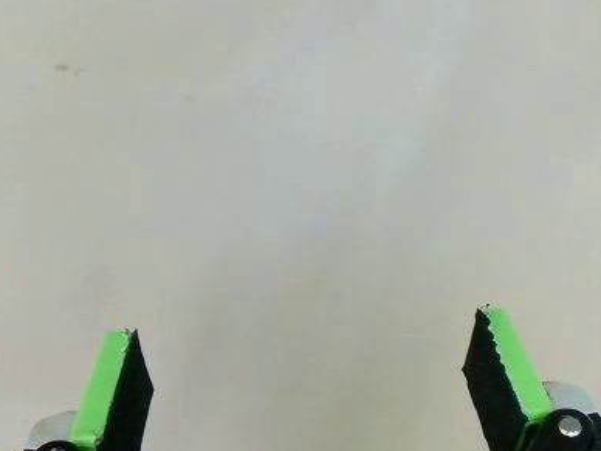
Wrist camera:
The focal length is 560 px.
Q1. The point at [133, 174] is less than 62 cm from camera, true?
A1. Yes.

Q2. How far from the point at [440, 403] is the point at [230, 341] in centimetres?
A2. ~14.3 cm.

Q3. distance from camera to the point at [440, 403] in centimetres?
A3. ~34.9 cm.

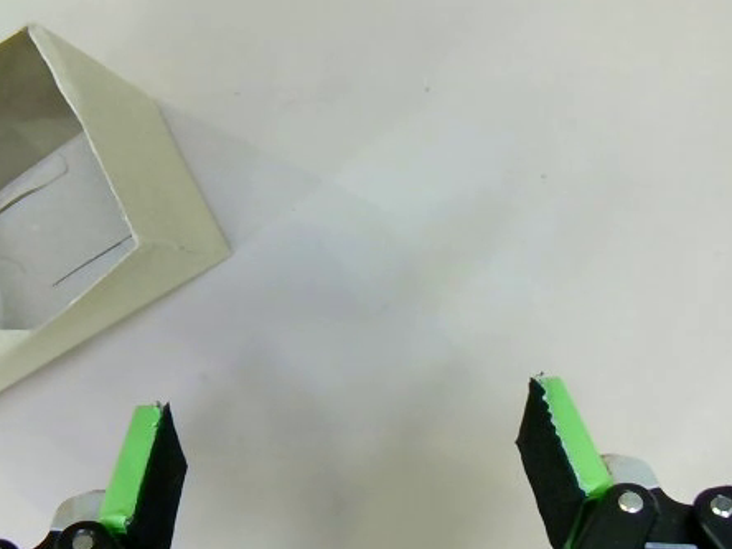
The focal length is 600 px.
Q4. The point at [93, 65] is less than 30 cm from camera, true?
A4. Yes.

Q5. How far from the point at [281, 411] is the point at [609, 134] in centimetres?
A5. ~18.0 cm.

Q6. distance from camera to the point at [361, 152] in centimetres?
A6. ~24.1 cm.

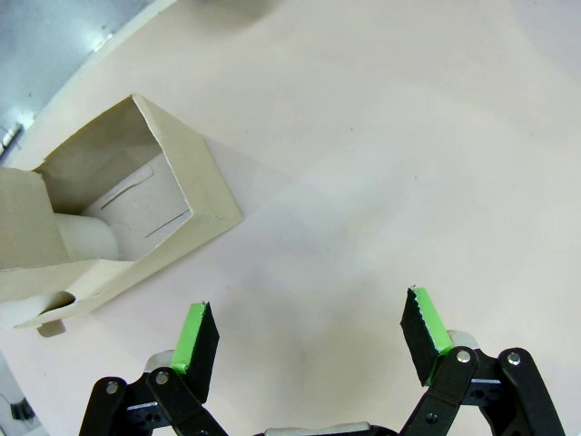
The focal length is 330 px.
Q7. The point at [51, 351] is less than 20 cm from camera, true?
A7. No.

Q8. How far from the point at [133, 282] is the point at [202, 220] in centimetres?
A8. ~10.4 cm.

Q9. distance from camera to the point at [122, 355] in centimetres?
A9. ~25.5 cm.

